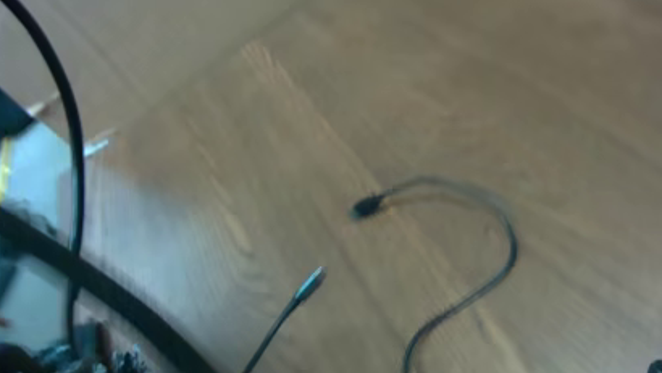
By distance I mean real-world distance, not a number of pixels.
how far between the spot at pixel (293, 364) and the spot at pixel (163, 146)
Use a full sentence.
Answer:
A string stretched from the spot at pixel (293, 364) to the spot at pixel (163, 146) would measure 19.5 in.
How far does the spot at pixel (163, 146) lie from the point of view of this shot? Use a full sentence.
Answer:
The range from the camera to the spot at pixel (163, 146) is 34.4 in.
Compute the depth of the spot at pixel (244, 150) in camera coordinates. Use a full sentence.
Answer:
The distance between the lens and the spot at pixel (244, 150) is 30.0 in.
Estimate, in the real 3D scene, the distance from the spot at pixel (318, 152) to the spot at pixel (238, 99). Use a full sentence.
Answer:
The real-world distance between the spot at pixel (318, 152) and the spot at pixel (238, 99) is approximately 9.5 in.
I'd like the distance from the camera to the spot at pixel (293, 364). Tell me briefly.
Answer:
The spot at pixel (293, 364) sits 19.8 in from the camera.
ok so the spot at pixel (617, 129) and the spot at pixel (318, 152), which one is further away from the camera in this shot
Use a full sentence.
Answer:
When the spot at pixel (617, 129) and the spot at pixel (318, 152) are compared by camera distance, the farther is the spot at pixel (318, 152).
